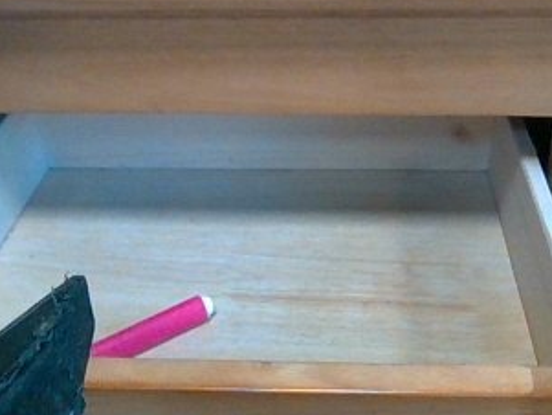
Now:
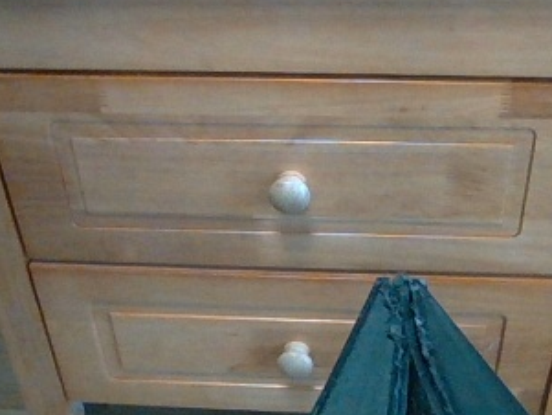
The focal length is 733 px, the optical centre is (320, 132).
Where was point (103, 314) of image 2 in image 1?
hidden
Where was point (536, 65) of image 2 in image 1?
[489, 103]
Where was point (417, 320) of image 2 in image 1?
on the gripper
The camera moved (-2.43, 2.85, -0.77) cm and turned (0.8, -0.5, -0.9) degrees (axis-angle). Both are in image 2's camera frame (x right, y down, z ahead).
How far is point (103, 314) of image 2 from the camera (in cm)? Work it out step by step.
In image 1: hidden, so can't triangulate
Estimated depth ≈ 52.9 cm
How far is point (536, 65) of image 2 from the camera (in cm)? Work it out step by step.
In image 1: (489, 103)
Lens distortion: small
With the camera's turn undone = (489, 103) rotated by (-0.8, 0.5, 0.9) degrees = (496, 116)
Disparity in y = 116 - 65 = 51 px
Pixels from centre = 116 - 132 = -16 px
Depth = (focal length · move down - pixels from centre · move ahead) / disparity = (733 · 2.85 - (-16) · (-0.77)) / 51 = (2089.05 - 12.32) / 51 = 2076.73 / 51 = 40.7 cm
